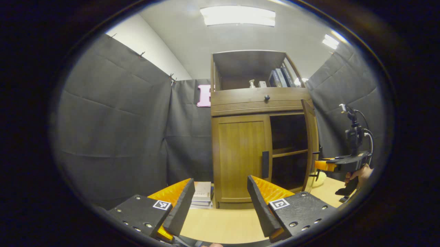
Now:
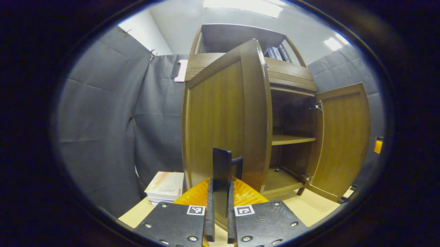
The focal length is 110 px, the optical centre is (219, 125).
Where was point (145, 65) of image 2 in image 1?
[168, 90]
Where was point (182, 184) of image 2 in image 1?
[209, 189]
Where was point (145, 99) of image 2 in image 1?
[173, 122]
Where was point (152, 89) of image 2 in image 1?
[178, 114]
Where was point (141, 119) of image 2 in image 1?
[171, 140]
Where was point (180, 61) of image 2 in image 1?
[199, 86]
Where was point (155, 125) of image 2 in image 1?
[185, 144]
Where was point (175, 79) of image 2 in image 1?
[198, 104]
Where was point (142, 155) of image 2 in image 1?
[173, 169]
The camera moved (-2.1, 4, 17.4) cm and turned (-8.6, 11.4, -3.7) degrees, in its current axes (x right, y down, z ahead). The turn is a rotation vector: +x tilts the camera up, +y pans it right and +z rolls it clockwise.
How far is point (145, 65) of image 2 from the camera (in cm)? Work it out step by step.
Match in image 1: (168, 90)
Lens distortion: too large to triangulate
Depth ≈ 80.2 cm
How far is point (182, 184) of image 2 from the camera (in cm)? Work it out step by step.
Match in image 1: (209, 189)
Lens distortion: too large to triangulate
Depth ≈ 47.7 cm
